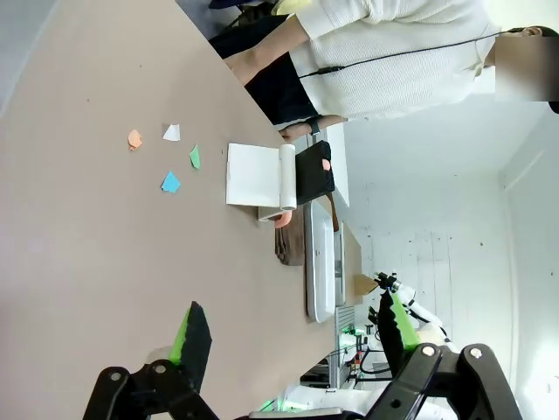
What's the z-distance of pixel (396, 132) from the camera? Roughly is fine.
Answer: 3167 mm
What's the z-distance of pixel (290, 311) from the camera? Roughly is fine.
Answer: 724 mm
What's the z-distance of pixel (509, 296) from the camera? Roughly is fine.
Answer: 3324 mm
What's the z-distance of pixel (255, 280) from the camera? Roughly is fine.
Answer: 561 mm
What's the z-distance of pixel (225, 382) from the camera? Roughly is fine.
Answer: 426 mm
